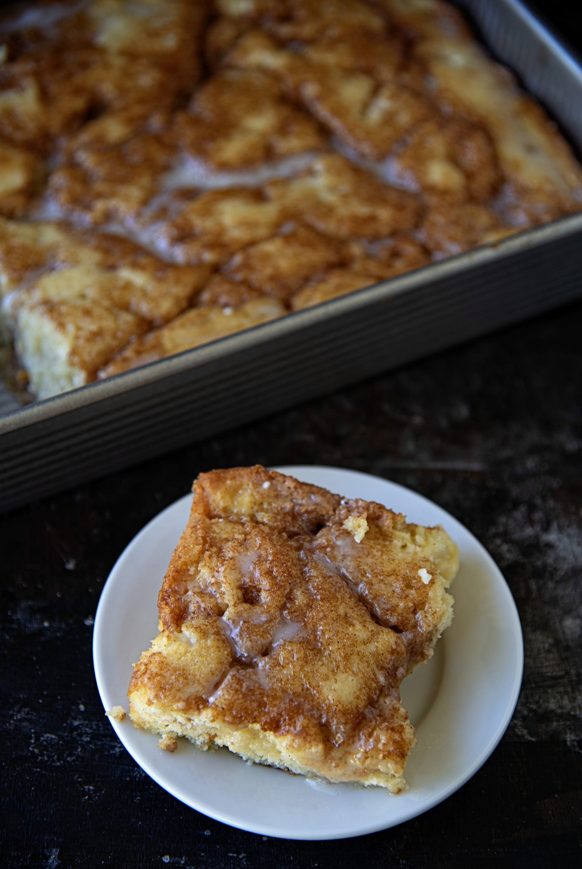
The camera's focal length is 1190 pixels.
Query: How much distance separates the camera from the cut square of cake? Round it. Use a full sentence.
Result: The z-distance from the camera to the cut square of cake is 44 cm.
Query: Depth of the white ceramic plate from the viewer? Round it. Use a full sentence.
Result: Judging by eye, the white ceramic plate is 46 cm from the camera.
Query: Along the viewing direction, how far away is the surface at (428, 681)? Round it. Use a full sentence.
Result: In this image, the depth of the surface at (428, 681) is roughly 47 cm.
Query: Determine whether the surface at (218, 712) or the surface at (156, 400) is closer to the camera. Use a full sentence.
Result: From the camera's viewpoint, the closer of the surface at (218, 712) and the surface at (156, 400) is the surface at (218, 712).
